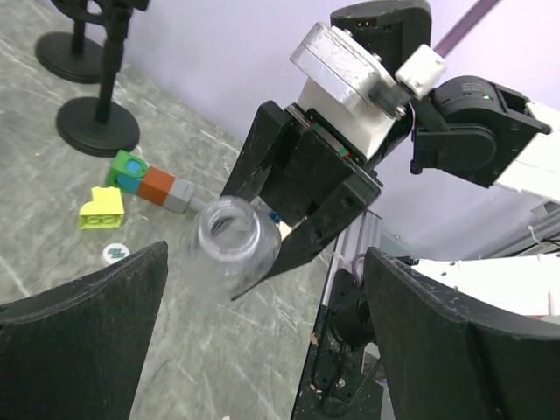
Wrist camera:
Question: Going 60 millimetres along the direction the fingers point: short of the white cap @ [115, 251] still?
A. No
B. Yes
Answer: B. Yes

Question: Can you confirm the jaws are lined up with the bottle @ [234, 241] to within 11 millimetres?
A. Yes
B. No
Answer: B. No

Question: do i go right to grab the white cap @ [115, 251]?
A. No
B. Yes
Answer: A. No

